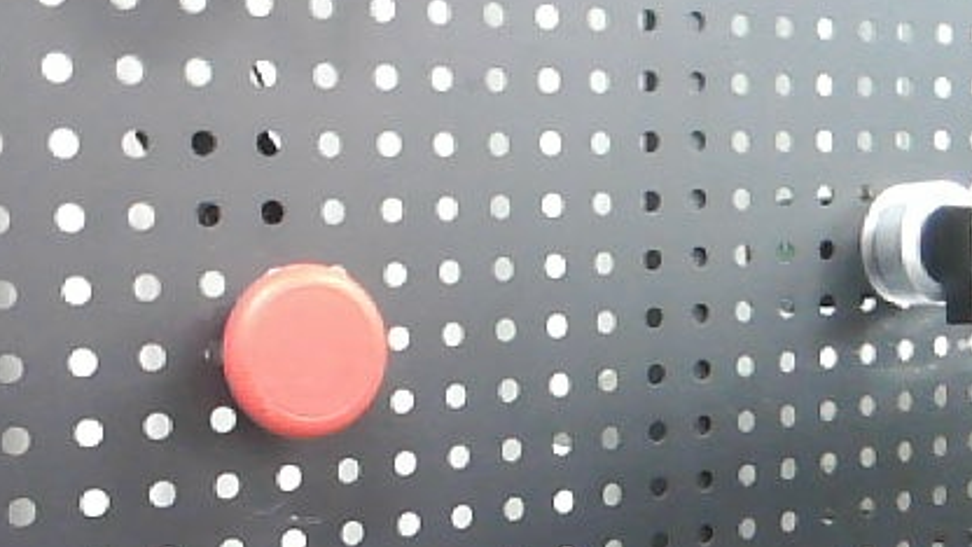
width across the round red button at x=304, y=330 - 4 centimetres
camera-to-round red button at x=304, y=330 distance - 26 centimetres
